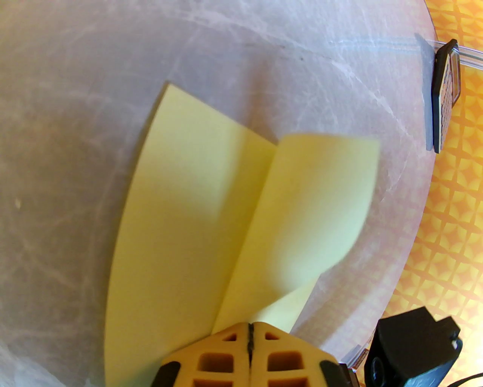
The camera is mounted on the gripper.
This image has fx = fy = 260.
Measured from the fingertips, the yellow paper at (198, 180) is 0.061 m away.
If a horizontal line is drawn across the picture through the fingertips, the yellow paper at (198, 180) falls above it.
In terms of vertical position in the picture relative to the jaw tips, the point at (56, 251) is further up.
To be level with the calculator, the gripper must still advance 0.199 m.
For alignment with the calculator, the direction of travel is right.
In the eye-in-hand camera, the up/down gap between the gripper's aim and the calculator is 0.105 m up.
